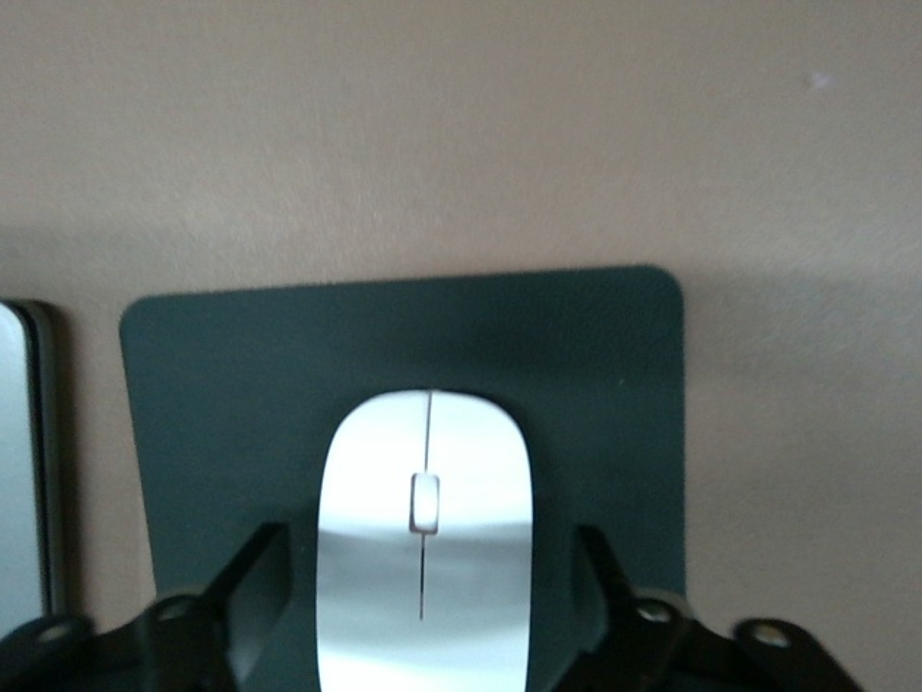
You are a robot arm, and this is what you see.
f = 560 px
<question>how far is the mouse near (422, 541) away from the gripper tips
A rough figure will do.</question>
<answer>0.02 m</answer>
